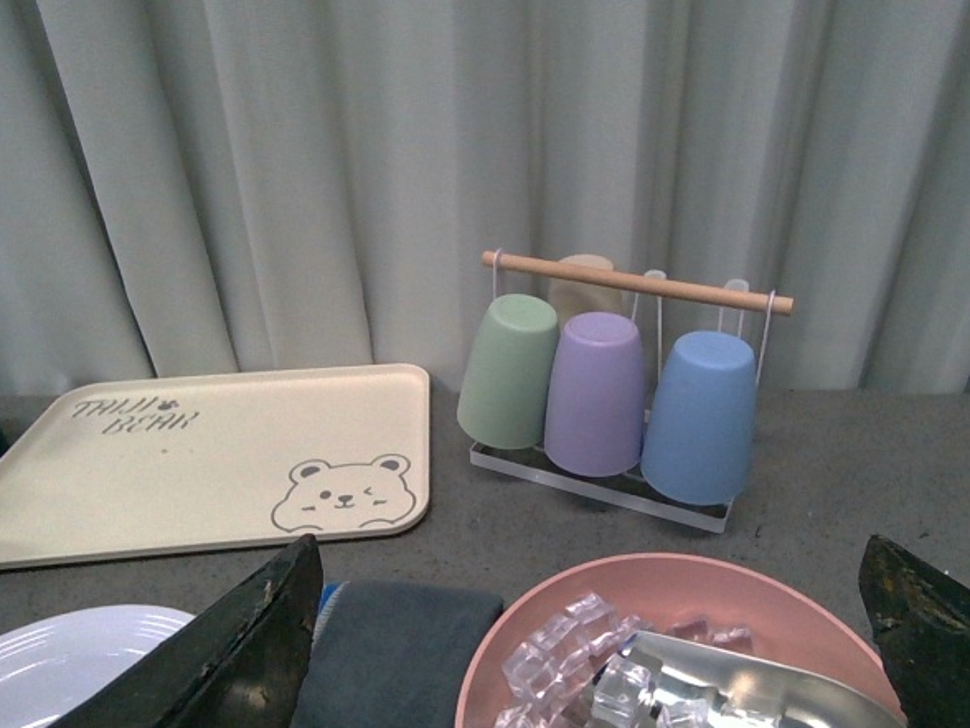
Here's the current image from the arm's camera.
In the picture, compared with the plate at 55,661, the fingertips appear higher.
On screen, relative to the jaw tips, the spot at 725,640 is lower.
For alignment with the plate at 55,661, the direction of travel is left.
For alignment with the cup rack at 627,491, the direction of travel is right.
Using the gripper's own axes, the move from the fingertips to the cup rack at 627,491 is 7.6cm to the right, 26.1cm down and 35.5cm forward.
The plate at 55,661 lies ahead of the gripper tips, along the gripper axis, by 19.3cm.
